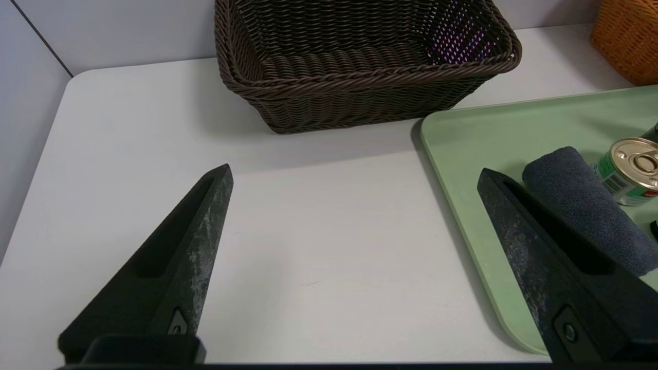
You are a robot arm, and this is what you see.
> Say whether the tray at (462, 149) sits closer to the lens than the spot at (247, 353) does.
nope
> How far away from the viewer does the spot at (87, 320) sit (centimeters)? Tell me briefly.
6.3cm from the camera.
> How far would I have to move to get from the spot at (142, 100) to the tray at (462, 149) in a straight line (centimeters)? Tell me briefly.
That's roughly 40.0cm.
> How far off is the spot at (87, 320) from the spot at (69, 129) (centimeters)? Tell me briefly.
I'd say 43.2cm.
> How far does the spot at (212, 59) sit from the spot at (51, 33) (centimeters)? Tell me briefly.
Roughly 18.6cm.
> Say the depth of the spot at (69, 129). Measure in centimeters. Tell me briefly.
Close to 39.2cm.
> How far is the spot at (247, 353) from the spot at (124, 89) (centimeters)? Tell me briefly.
I'd say 37.2cm.
